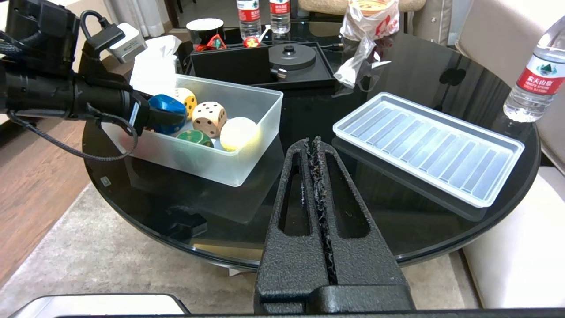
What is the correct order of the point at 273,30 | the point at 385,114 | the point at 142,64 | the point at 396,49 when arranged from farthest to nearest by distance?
the point at 273,30
the point at 396,49
the point at 142,64
the point at 385,114

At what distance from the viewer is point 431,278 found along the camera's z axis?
0.737 metres

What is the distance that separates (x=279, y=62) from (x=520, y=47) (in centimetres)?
94.4

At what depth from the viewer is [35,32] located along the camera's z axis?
29.1 centimetres

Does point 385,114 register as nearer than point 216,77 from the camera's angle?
Yes

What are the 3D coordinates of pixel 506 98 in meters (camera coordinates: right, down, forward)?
(0.468, -0.122, 0.607)

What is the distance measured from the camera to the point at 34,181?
106.3 cm

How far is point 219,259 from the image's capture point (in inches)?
13.67

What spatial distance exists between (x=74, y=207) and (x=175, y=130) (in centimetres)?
74.3

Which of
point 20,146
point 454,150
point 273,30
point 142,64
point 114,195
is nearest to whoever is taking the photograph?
point 114,195

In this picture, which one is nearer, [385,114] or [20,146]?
[385,114]

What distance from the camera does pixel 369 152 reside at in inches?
18.83

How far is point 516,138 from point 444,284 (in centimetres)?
41.3

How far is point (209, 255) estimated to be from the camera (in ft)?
1.148

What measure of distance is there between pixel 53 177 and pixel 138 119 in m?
0.964

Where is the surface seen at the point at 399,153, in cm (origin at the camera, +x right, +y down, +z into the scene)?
(19.0, -0.5, 47.7)

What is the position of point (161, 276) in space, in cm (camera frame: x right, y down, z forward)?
(-32.4, 31.6, 76.5)

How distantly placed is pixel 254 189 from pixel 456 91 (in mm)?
508

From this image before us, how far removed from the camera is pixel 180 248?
1.178ft

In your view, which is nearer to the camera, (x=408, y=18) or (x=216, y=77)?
(x=216, y=77)

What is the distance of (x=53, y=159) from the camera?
3.787 feet

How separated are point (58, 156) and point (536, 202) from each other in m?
1.623

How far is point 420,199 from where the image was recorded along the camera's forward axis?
0.411m
